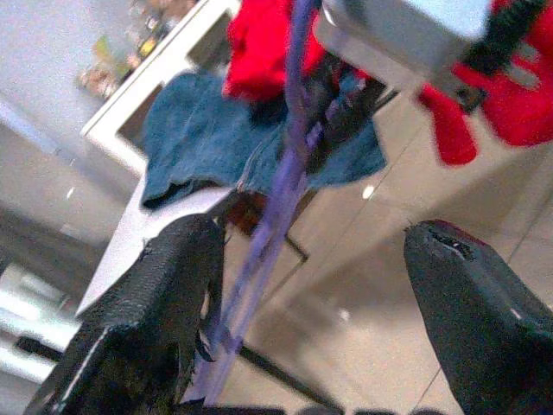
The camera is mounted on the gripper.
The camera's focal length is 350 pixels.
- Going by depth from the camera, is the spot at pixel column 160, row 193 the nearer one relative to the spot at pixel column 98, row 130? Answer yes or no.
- yes
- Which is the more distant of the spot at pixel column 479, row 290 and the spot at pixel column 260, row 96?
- the spot at pixel column 260, row 96
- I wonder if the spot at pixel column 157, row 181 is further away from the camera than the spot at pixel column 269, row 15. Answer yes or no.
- yes
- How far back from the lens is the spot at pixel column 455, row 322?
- 7.5 centimetres
